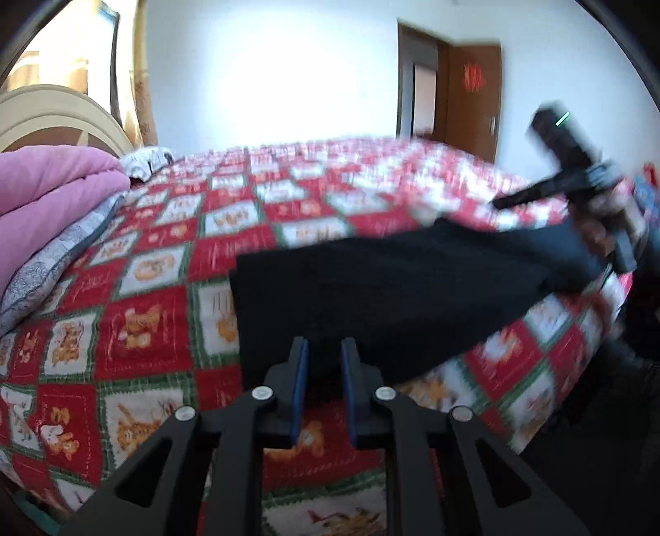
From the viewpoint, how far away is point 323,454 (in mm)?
123

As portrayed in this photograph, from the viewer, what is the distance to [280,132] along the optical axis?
6.684ft

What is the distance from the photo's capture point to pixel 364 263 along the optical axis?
204mm

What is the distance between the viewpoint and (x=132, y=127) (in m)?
1.029

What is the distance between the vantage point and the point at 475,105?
194.1 cm

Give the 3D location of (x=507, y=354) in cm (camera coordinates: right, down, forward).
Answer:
(16.1, 6.4, 17.0)

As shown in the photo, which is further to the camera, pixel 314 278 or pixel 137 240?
pixel 137 240

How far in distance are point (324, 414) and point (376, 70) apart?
292.6 cm

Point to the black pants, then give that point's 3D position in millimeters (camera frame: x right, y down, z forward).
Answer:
(396, 297), at (55, 12, 183)

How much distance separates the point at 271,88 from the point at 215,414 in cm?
248.5

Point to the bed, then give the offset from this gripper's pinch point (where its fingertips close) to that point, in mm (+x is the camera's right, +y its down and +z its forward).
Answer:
(157,264), offset (-187, -54, 111)

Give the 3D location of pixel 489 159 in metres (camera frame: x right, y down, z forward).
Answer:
(1.851, -1.349, 2.106)

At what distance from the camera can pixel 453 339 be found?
0.170 metres

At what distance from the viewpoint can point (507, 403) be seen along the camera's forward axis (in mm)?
140

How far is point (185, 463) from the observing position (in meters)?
0.045

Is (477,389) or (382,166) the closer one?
(477,389)

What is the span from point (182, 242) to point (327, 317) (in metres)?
0.225

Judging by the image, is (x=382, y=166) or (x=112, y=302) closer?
(x=112, y=302)

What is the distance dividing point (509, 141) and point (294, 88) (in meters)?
2.260
